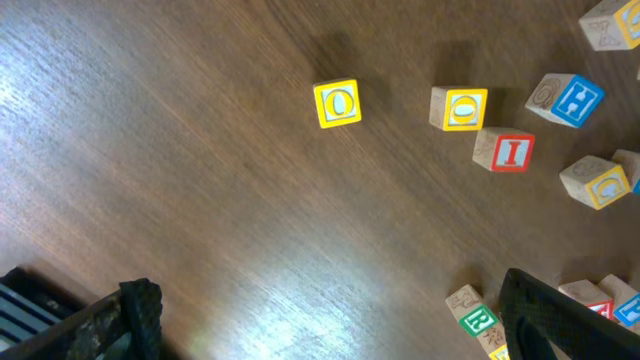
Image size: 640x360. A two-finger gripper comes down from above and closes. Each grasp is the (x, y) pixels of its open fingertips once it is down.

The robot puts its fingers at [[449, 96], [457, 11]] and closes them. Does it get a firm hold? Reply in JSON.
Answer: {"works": false, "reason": "finger_hits_object"}

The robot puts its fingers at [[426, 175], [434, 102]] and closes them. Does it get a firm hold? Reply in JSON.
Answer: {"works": false, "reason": "finger_hits_object"}

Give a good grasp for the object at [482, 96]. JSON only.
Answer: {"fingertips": [[417, 143], [492, 73]]}

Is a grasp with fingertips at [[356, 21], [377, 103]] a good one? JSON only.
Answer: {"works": false, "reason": "slips"}

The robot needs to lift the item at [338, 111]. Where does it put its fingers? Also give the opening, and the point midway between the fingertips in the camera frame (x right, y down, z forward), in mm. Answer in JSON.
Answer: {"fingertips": [[302, 106], [368, 92]], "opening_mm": 52, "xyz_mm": [12, -64, 254]}

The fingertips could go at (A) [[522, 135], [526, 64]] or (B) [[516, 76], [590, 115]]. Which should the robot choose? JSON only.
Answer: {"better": "B", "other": "slips"}

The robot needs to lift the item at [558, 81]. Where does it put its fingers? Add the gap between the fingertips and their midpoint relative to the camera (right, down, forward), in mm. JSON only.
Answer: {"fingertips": [[546, 133], [557, 61]], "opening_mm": 57, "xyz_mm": [188, -67, 260]}

